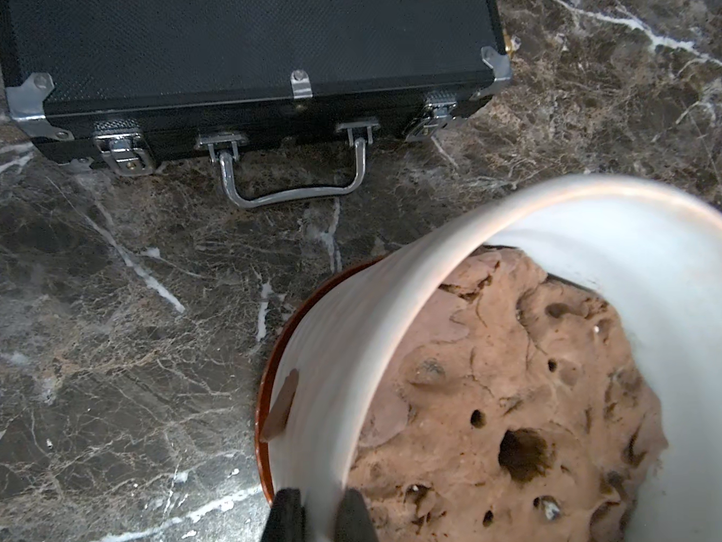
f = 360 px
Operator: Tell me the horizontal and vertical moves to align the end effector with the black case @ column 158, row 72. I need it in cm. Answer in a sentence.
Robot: Translate 8.7cm to the left and 10.3cm up.
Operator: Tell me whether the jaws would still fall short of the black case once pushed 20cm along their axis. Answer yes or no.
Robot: No
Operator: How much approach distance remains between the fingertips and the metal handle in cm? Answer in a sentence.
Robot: The metal handle is 20.7cm ahead.
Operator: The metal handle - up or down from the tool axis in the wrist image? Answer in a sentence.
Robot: Go up to aim at the metal handle.
